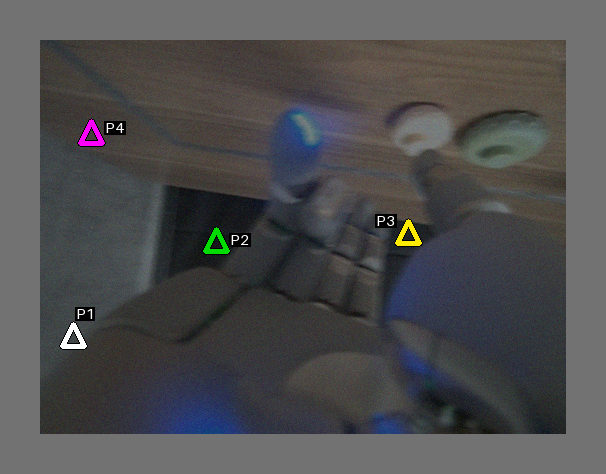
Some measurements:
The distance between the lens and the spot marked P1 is 51 centimetres.
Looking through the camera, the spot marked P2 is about 66 centimetres away.
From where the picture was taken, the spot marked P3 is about 57 centimetres away.
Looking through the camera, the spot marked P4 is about 39 centimetres away.
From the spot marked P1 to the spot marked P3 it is 70 centimetres.
